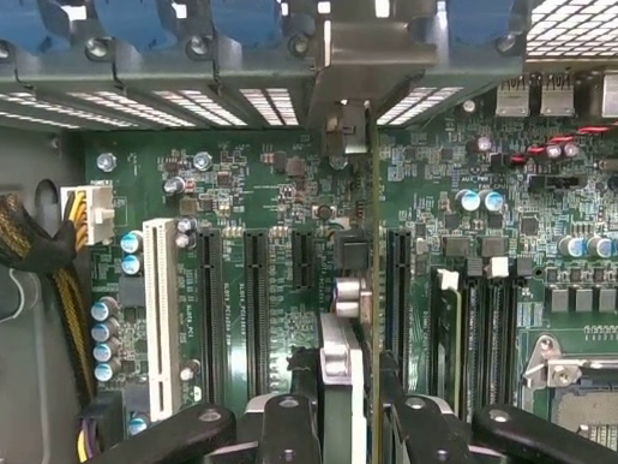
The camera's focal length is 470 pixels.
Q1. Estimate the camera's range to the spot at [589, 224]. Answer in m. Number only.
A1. 0.205

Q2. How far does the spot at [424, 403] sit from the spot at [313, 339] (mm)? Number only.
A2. 109

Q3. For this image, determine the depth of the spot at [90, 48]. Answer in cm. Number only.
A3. 9.2

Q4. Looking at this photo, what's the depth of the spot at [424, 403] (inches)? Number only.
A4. 4.2

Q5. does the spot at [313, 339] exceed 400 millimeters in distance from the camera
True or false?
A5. false

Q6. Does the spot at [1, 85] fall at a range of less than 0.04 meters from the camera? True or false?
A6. false

